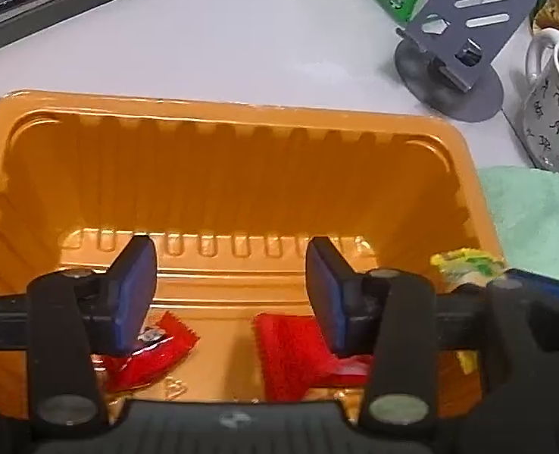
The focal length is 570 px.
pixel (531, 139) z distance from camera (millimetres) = 348
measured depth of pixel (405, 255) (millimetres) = 273
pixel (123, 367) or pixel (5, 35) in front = pixel (123, 367)
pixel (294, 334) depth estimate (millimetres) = 243
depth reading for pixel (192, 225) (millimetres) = 271
